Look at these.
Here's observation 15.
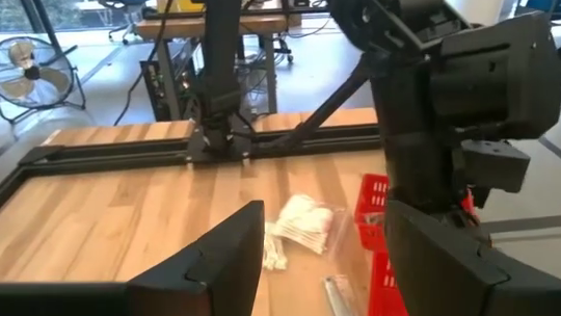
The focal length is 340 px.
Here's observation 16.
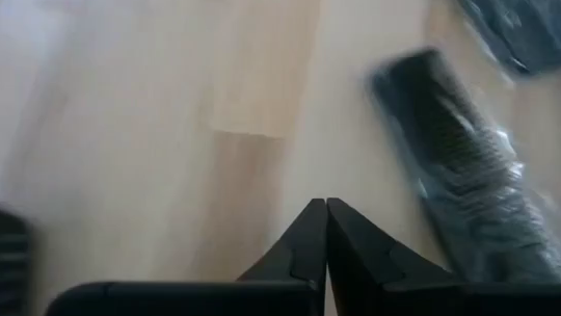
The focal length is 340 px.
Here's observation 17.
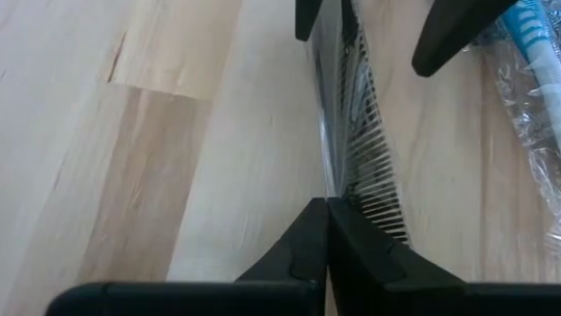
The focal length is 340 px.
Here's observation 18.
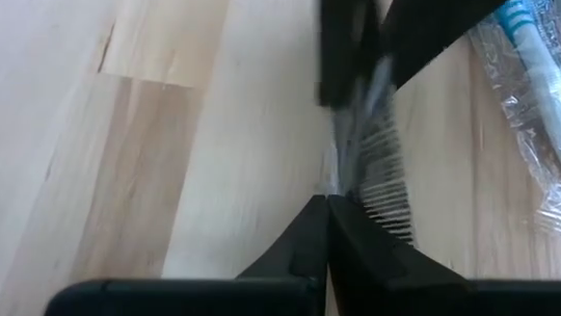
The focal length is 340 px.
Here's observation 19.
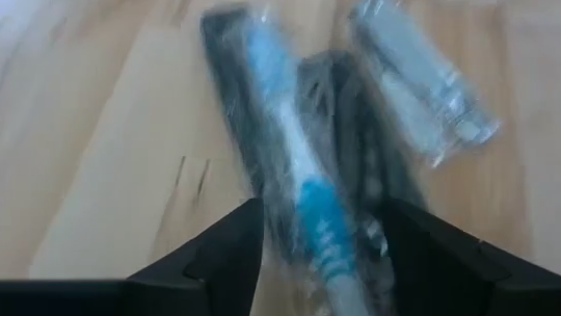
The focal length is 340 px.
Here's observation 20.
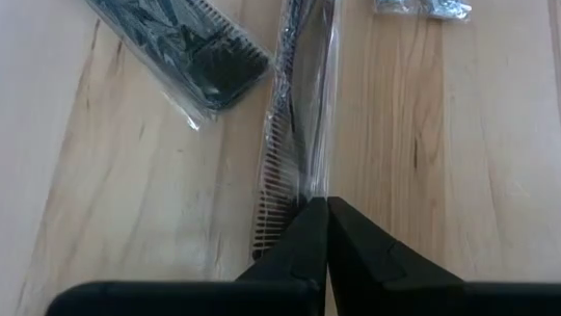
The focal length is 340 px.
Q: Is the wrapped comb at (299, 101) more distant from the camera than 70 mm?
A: yes
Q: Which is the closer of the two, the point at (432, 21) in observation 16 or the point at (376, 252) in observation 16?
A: point at (376, 252) in observation 16
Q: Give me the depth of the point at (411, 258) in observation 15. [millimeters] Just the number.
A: 84
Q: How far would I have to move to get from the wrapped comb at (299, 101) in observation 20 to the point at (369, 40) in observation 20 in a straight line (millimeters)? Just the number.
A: 33
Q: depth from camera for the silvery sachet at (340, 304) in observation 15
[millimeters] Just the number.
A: 392
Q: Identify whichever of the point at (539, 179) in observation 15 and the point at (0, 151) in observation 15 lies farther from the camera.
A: point at (0, 151) in observation 15
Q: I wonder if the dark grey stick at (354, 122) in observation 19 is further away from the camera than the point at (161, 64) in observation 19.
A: no
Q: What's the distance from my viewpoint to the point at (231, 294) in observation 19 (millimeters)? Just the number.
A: 70
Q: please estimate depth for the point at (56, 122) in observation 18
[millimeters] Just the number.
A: 103
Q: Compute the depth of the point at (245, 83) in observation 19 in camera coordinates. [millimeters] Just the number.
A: 135
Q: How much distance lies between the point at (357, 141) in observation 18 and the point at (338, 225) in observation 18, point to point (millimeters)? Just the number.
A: 29
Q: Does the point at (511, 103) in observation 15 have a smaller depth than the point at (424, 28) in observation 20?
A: no
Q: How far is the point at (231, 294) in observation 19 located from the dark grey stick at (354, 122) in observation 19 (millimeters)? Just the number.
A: 78
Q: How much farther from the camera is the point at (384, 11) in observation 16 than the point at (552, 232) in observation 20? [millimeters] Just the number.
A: 46
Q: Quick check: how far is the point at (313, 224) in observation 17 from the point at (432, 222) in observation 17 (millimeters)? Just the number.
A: 42
